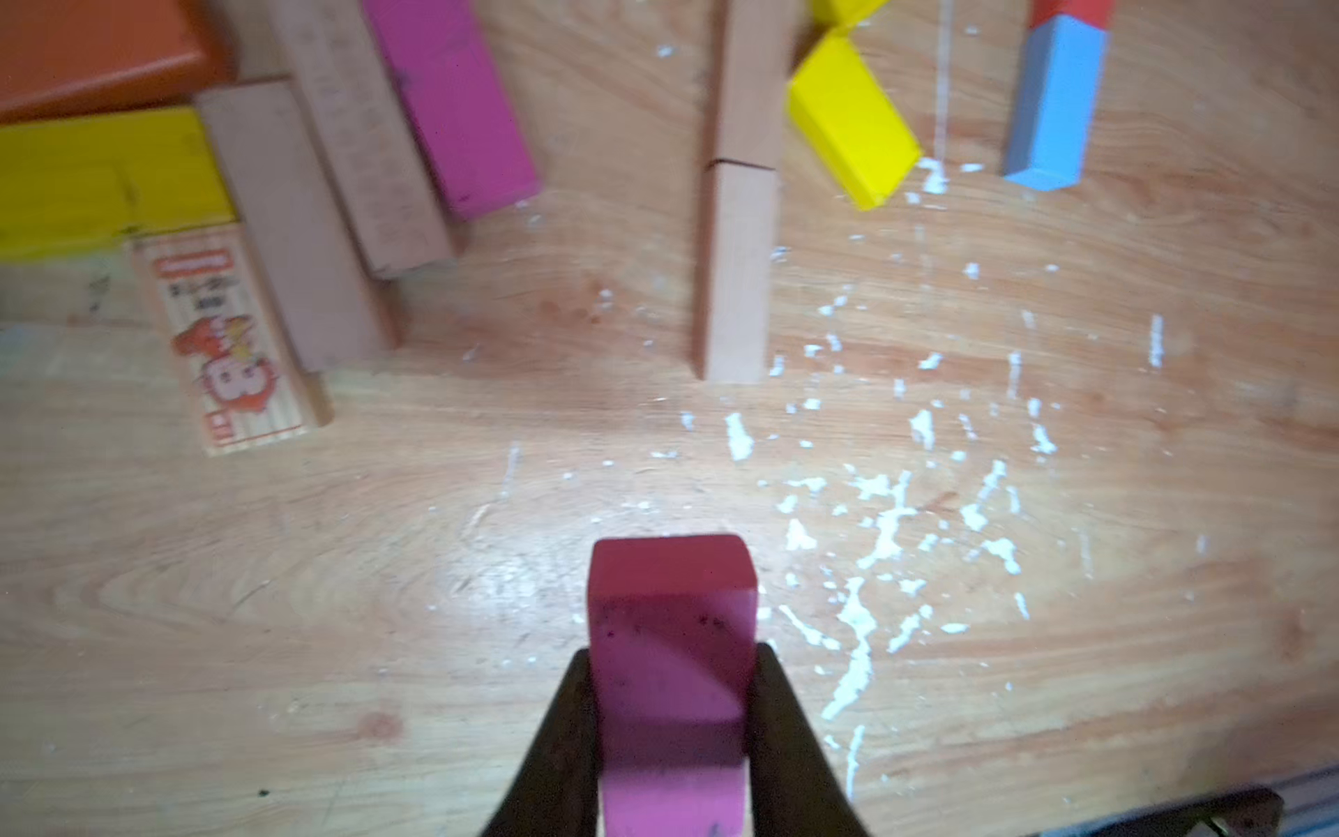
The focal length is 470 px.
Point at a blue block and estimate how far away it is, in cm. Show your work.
Position in the image: (1067, 44)
Opposite edges: (1016, 96), (1092, 110)
Span in the image = sqrt((1092 - 1016)^2 + (110 - 96)^2) = 77 px
Actual span ≈ 3.3 cm
Depth = focal length * actual span / span in the image = 470 * 3.3 / 77 = 20.1 cm
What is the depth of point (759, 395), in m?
0.202
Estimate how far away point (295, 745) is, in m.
0.170
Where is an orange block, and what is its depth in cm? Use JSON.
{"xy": [160, 42], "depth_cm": 12.5}
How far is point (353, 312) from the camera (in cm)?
14.4
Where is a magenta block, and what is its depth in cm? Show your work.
Position in the image: (429, 36)
Opposite edges: (408, 114), (498, 77)
Span in the image = sqrt((498 - 408)^2 + (114 - 77)^2) = 97 px
Actual span ≈ 2.9 cm
Depth = focal length * actual span / span in the image = 470 * 2.9 / 97 = 14.1 cm
